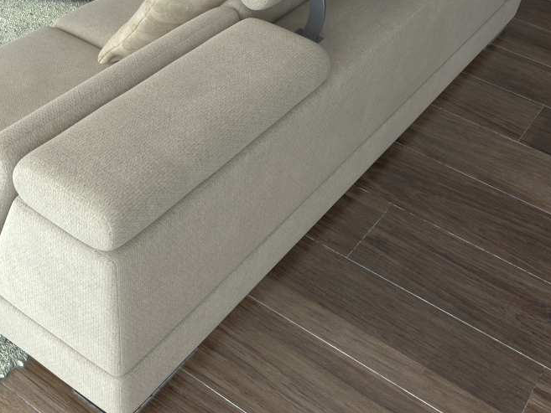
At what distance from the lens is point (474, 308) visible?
2.11 meters

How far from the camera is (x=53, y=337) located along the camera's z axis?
1.63 m

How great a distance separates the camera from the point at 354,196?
2401mm

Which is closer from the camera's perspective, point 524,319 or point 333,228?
point 524,319

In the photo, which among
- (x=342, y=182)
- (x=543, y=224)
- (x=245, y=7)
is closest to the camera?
(x=245, y=7)

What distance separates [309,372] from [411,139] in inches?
42.6

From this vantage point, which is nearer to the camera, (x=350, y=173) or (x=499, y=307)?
(x=499, y=307)

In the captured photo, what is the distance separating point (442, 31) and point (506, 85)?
2.27 ft

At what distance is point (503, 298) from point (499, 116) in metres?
0.92

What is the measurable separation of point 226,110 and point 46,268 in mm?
476

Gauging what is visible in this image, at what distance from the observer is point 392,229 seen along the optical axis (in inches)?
91.0

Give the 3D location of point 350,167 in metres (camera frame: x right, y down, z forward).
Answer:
(0.22, -0.12, 2.23)

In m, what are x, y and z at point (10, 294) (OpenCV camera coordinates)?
(-0.59, 0.20, 1.63)

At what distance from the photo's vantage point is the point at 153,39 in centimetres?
197

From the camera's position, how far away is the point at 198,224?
1517 millimetres

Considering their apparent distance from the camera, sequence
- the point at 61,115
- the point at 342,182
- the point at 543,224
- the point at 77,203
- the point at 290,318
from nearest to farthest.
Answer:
the point at 77,203 → the point at 61,115 → the point at 290,318 → the point at 342,182 → the point at 543,224

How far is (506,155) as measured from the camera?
2649 millimetres

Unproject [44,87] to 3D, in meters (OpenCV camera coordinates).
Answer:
(-0.63, -0.33, 2.00)

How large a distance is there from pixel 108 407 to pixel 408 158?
1.38 metres

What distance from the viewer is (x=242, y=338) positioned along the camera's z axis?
1947 millimetres

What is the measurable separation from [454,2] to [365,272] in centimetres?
92

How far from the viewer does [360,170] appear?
92.2 inches

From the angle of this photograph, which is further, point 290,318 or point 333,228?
point 333,228
